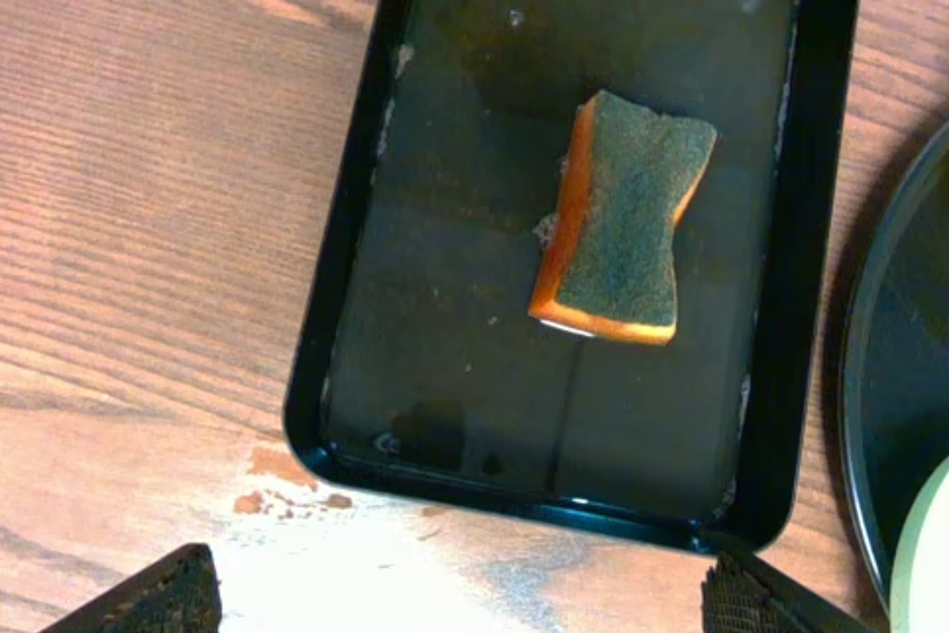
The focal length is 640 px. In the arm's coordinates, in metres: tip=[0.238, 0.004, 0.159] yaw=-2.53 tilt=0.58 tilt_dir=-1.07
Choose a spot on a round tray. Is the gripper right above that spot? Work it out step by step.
Round tray: at (944, 366)
Where the gripper would land: (430, 488)
Offset right in the picture ≈ 0.223 m
Offset up in the picture ≈ 0.052 m
Picture right, in the arm's axes = (cos(yaw), sin(yaw)) = (cos(-2.53), sin(-2.53)) = (-0.819, -0.574)
Picture up, in the arm's axes = (-sin(yaw), cos(yaw)) = (0.574, -0.819)
Move = offset right × picture right + offset up × picture up = 0.223 × (-0.819, -0.574) + 0.052 × (0.574, -0.819) = (-0.153, -0.171) m
New position = tip + move = (0.238, 0.004) + (-0.153, -0.171) = (0.085, -0.167) m
Length of the move = √((-0.153)² + (-0.171)²) = 0.229 m
Lined up (within 0.02 m)? 0.229 ≥ 0.02, so no
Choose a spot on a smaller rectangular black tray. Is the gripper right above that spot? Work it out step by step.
Smaller rectangular black tray: at (468, 409)
Where the gripper would land: (430, 488)
Offset right in the picture ≈ 0.016 m
Offset up in the picture ≈ 0.032 m
Picture right, in the arm's axes = (cos(yaw), sin(yaw)) = (cos(-2.53), sin(-2.53)) = (-0.819, -0.574)
Picture up, in the arm's axes = (-sin(yaw), cos(yaw)) = (0.574, -0.819)
Move = offset right × picture right + offset up × picture up = 0.016 × (-0.819, -0.574) + 0.032 × (0.574, -0.819) = (0.005, -0.035) m
New position = tip + move = (0.238, 0.004) + (0.005, -0.035) = (0.243, -0.031) m
Length of the move = √(0.005² + (-0.035)²) = 0.035 m
Lined up (within 0.02 m)? 0.035 ≥ 0.02, so no
